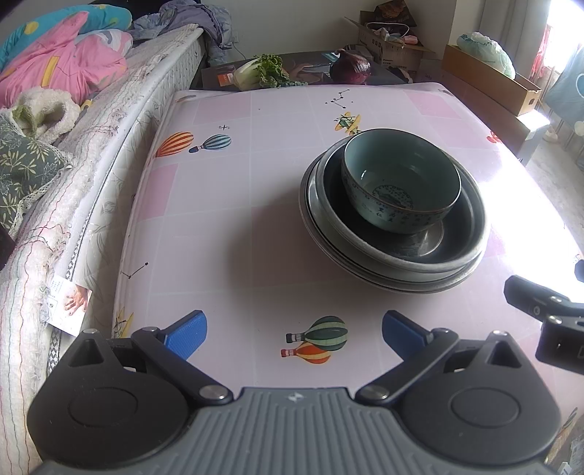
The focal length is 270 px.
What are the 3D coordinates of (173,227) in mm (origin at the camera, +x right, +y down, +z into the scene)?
(-137, -23, 282)

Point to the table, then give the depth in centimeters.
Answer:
(226, 204), 29.8 centimeters

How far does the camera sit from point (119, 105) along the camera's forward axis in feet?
1.360

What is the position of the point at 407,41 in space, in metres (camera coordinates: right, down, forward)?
(0.658, -1.210, 1.146)

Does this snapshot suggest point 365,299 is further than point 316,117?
No

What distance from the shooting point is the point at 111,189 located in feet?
1.300

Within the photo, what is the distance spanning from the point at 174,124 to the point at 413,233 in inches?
16.79

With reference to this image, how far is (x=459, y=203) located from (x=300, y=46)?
181.6 centimetres

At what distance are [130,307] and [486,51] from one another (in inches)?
51.16

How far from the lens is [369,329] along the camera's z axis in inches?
8.62

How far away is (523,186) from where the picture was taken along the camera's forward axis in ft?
1.057

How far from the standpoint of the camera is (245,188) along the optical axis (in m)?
0.312

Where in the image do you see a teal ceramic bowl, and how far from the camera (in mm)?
[400,182], 271 mm

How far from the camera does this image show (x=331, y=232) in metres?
0.217

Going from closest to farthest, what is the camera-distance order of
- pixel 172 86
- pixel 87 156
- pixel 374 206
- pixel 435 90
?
pixel 374 206, pixel 87 156, pixel 435 90, pixel 172 86

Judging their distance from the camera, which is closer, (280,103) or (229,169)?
(229,169)

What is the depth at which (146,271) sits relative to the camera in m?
0.252

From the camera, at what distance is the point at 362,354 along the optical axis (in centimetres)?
20.7

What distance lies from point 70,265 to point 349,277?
1.173 ft

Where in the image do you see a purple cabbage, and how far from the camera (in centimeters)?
[350, 67], 52.3 centimeters
